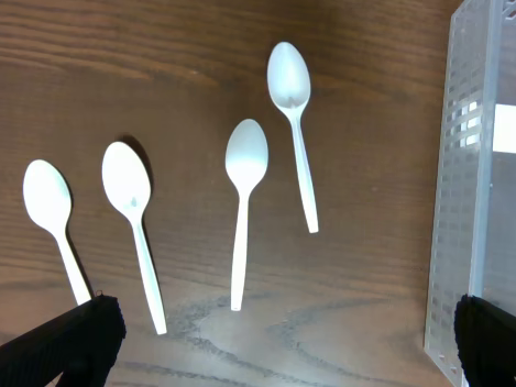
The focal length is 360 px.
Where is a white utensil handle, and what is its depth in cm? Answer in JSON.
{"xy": [153, 295], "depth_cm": 30.9}
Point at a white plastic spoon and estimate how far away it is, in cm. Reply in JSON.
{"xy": [245, 152], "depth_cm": 31.6}
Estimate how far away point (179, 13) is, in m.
0.322
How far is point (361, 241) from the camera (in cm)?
32.4
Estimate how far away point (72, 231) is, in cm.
30.9
